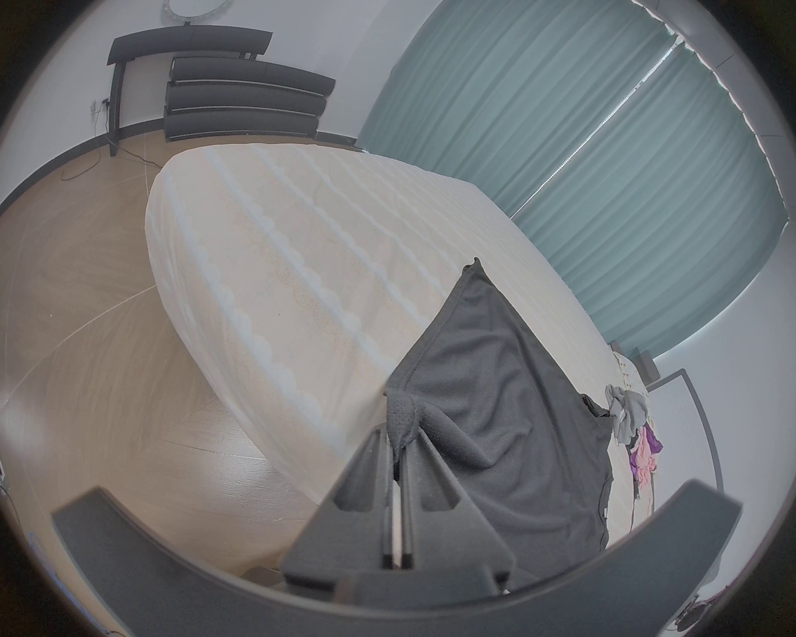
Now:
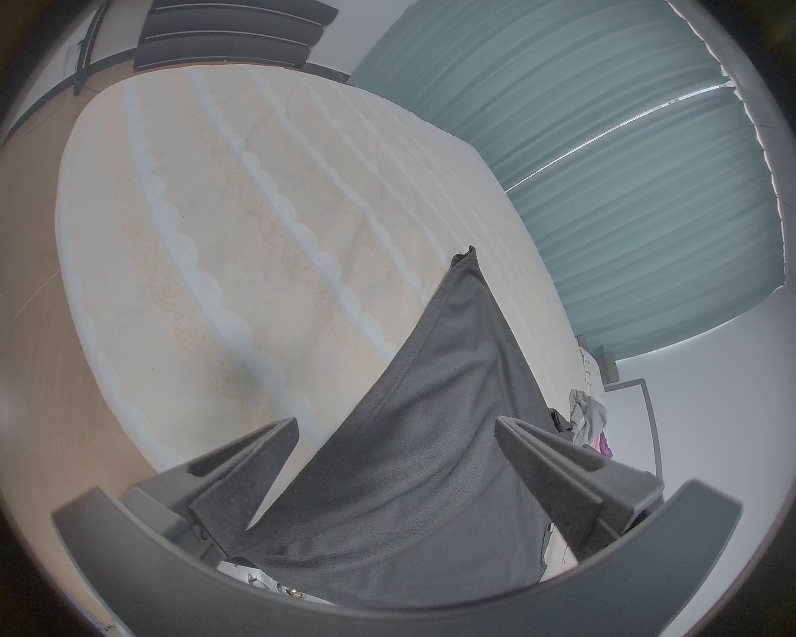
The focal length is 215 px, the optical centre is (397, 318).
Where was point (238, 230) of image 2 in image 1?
[324, 249]
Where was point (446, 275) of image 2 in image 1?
[459, 278]
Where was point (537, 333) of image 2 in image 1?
[555, 330]
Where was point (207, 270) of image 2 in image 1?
[310, 267]
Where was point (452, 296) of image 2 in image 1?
[466, 292]
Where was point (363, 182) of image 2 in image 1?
[391, 222]
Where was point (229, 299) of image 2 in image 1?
[325, 282]
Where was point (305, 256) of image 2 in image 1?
[365, 264]
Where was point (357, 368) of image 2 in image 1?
[404, 328]
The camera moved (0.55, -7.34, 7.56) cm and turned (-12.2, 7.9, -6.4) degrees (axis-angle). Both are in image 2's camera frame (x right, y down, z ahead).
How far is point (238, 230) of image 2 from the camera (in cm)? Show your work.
In image 1: (324, 249)
Lens distortion: too large to triangulate
Estimated depth ~ 11.4 cm
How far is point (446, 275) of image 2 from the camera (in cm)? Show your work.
In image 1: (459, 278)
Lens distortion: small
Without the rotation = (459, 278) rotated by (12.2, -7.9, 6.4) degrees = (437, 236)
Shift in y = 236 - 275 = -39 px
Pixels from centre = 236 - 318 = -82 px
Depth = (focal length * move down - pixels from centre * move ahead) / shift = (215 * (-7.34) - (-82) * 7.56) / (-39) = (-1578.1 - (-619.92)) / (-39) = -958.18 / (-39) = 24.6 cm
